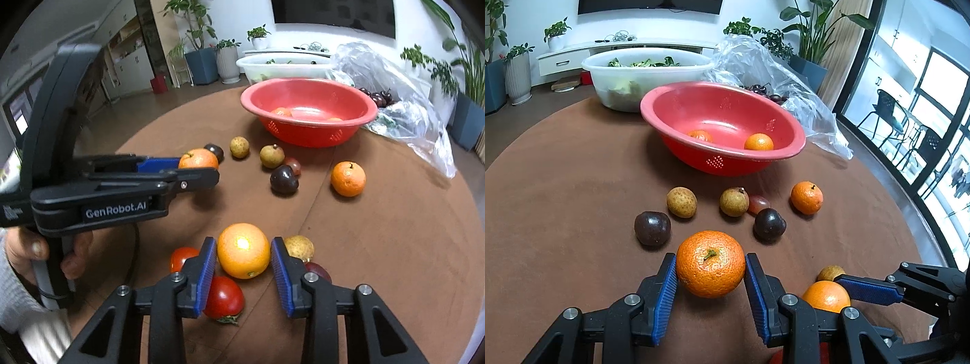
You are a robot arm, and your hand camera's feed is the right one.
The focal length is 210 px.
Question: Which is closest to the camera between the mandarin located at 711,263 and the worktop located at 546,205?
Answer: the mandarin

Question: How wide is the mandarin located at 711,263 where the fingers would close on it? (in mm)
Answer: roughly 37 mm

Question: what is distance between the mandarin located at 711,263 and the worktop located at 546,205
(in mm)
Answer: roughly 174 mm

